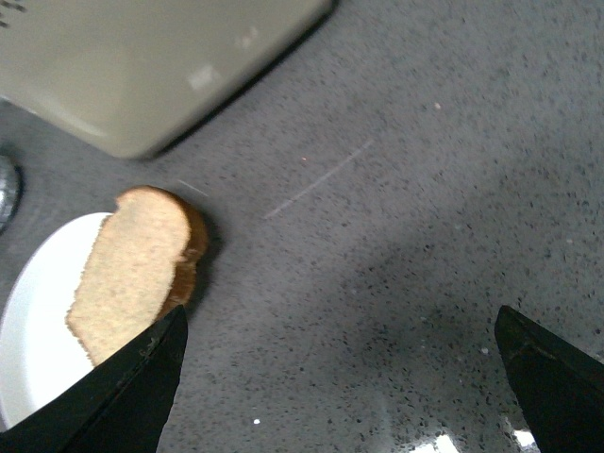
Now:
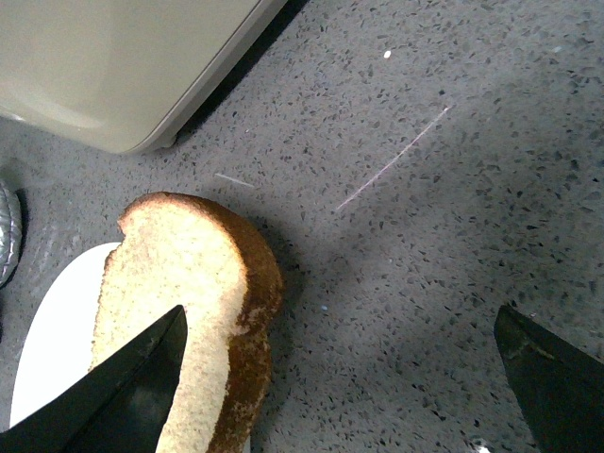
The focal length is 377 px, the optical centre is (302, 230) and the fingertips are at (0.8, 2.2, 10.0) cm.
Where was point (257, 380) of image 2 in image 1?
[186, 286]
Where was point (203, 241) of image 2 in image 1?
[168, 214]
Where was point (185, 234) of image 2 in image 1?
[158, 210]
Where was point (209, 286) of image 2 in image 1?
[168, 237]
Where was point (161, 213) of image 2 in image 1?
[144, 197]
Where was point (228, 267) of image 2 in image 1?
[181, 228]
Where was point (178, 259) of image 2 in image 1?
[151, 223]
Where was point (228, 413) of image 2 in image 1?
[169, 300]
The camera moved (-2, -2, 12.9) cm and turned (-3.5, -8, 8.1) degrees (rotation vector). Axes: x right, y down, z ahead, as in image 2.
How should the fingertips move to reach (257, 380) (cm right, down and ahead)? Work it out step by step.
Same point in image 1: (186, 286)
Lens distortion: small
Without the rotation = (186, 286) rotated by (3.5, 8, -8.1) degrees = (249, 273)
Disparity in y = 273 - 380 = -107 px
Pixels from centre = 273 - 230 = 43 px
Depth = (focal length * move down - pixels from centre * move ahead) / disparity = (377 * (-2) - 43 * 12.9) / (-107) = (-754 - 554.7) / (-107) = -1308.7 / (-107) = 12.2 cm
Right of the camera = (x - centre x) * depth / focal length = (257 - 302) * 12.2 / 377 = -1.5 cm
Down from the camera = (y - centre y) * depth / focal length = (380 - 230) * 12.2 / 377 = 4.9 cm
From the fingertips = (right, down, depth) - fingertips = (-1.5, 4.9, 12.2) - (0.8, 2.2, 10.0) = (-2.3, 2.7, 2.2) cm
Between the fingers? no
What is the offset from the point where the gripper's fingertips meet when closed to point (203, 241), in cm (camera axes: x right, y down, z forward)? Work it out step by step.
Same point in image 1: (168, 214)
Lens distortion: small
Without the rotation = (168, 214) rotated by (3.5, 8, -8.1) degrees = (222, 207)
Disparity in y = 207 - 241 = -34 px
Pixels from centre = 207 - 230 = -23 px
Depth = (focal length * move down - pixels from centre * move ahead) / disparity = (377 * (-2) - (-23) * 12.9) / (-34) = (-754 - (-296.7)) / (-34) = -457.3 / (-34) = 13.5 cm
Right of the camera = (x - centre x) * depth / focal length = (203 - 302) * 13.5 / 377 = -3.5 cm
Down from the camera = (y - centre y) * depth / focal length = (241 - 230) * 13.5 / 377 = 0.4 cm
From the fingertips = (right, down, depth) - fingertips = (-3.5, 0.4, 13.5) - (0.8, 2.2, 10.0) = (-4.3, -1.8, 3.5) cm
Between the fingers? no
